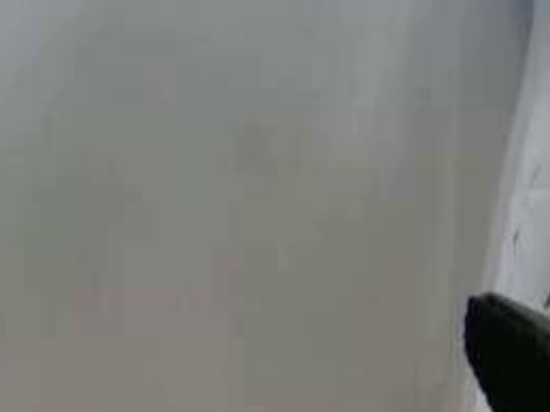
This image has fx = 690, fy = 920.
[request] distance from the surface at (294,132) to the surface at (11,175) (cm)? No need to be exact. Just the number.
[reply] 20
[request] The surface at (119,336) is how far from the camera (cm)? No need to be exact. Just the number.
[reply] 50
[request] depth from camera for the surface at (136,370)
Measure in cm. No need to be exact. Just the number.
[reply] 51
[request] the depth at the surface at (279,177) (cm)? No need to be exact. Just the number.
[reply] 50
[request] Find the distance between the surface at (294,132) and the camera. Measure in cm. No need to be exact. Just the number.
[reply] 49
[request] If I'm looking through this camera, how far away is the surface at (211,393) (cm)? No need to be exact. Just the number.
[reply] 52
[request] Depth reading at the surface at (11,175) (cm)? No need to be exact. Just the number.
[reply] 47
